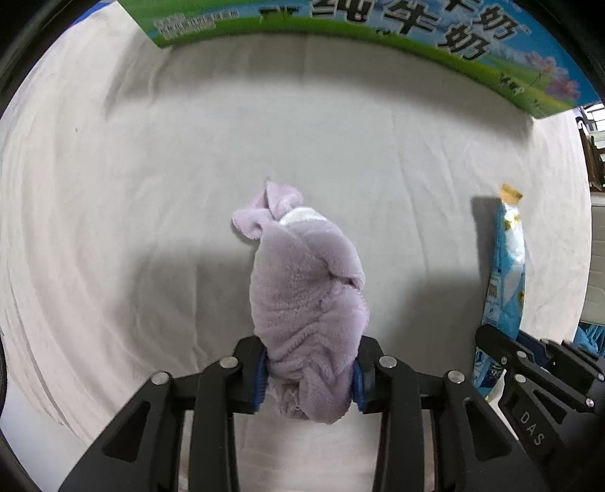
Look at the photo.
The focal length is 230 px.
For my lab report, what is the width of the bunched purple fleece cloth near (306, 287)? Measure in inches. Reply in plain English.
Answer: The breadth of the bunched purple fleece cloth near (306, 287) is about 1.8 in.
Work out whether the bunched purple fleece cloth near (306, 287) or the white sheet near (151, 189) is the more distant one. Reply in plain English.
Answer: Between the bunched purple fleece cloth near (306, 287) and the white sheet near (151, 189), the more distant from the lens is the white sheet.
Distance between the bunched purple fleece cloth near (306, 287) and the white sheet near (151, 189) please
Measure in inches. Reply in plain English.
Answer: The bunched purple fleece cloth near (306, 287) and the white sheet near (151, 189) are 6.4 in apart.
